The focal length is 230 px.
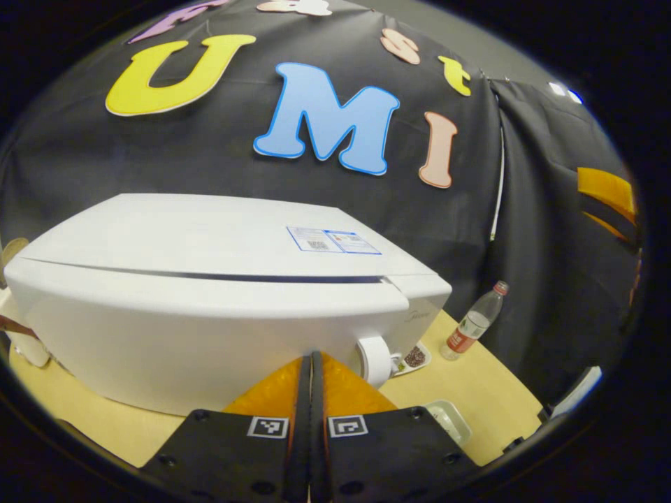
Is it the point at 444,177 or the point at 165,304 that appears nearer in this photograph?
the point at 165,304

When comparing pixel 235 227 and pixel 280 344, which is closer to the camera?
pixel 280 344

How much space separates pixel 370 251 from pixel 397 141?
1.625 feet

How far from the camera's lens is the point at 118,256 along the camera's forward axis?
0.10 meters

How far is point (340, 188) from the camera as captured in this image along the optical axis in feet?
1.79

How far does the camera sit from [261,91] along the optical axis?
353 millimetres

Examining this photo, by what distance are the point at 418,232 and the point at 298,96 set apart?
0.57 metres

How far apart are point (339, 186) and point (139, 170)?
47.3 centimetres

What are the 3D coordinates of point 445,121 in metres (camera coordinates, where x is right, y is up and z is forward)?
(0.400, 0.507, 0.583)

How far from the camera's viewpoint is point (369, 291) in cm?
15.8

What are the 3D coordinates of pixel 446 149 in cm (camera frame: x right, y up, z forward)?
(39.5, 39.7, 62.7)

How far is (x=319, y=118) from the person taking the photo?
44.0 centimetres

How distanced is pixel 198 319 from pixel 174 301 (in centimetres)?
1.8

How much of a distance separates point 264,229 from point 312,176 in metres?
0.33

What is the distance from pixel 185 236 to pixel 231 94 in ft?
1.37

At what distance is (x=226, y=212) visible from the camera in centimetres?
25.3

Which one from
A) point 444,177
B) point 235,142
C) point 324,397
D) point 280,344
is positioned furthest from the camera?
point 444,177

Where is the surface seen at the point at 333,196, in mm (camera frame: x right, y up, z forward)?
(-4, 157, 547)

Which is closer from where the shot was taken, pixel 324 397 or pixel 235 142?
pixel 324 397

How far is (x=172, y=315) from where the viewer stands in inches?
3.59

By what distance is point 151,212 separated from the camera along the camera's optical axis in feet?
0.65

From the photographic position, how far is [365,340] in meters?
0.15

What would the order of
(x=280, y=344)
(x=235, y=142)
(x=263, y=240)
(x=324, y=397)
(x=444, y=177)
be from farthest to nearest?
1. (x=444, y=177)
2. (x=235, y=142)
3. (x=263, y=240)
4. (x=280, y=344)
5. (x=324, y=397)
